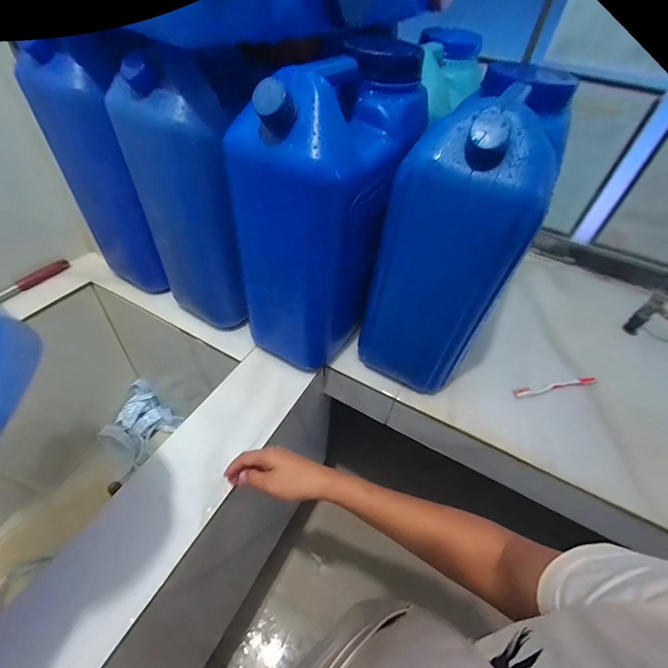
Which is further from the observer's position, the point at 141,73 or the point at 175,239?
the point at 175,239

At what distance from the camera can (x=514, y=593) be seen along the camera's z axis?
12.29 inches

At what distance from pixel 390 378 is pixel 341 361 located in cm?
9.4

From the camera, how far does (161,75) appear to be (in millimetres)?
406

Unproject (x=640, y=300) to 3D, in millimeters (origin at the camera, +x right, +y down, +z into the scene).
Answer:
(741, -81, 839)

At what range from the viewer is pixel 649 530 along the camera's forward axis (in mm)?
518

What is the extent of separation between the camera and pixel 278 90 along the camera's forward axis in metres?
0.33

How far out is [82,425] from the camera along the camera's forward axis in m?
0.88

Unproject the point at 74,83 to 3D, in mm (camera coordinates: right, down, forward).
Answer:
(-350, -337, 467)

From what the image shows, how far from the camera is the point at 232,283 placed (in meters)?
0.56

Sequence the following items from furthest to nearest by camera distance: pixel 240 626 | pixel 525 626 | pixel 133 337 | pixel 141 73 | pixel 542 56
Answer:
pixel 240 626
pixel 133 337
pixel 542 56
pixel 141 73
pixel 525 626

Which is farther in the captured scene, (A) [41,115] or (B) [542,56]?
(B) [542,56]

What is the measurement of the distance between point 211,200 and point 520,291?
0.61 metres

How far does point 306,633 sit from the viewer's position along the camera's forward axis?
1071mm

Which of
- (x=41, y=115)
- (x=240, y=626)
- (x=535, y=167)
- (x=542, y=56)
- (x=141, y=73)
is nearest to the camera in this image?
(x=535, y=167)

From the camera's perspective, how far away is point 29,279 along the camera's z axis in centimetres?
69.8

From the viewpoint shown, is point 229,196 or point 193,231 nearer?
point 229,196

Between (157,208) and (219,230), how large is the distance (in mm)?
112

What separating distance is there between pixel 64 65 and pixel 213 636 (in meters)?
1.05

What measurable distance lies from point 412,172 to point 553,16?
60.1 cm

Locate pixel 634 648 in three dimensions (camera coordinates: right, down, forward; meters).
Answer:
(0.158, 0.166, 0.182)

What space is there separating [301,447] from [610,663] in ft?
2.33

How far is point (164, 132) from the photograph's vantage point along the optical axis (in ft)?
1.41
